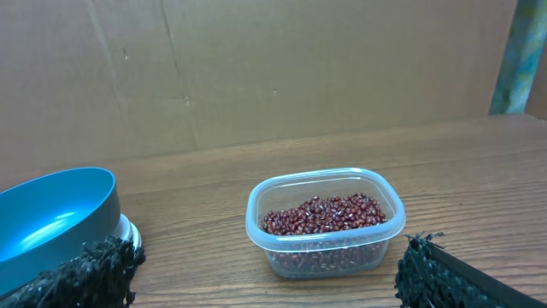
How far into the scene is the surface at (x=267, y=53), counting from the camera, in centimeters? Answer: 56.3 cm
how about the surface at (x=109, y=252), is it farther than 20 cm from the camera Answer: nope
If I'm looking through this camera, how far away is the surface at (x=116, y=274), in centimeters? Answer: 8.4 cm
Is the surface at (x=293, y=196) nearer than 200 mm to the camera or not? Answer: nope
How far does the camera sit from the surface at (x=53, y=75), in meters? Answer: 0.572 m
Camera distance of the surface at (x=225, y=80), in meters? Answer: 0.584 m
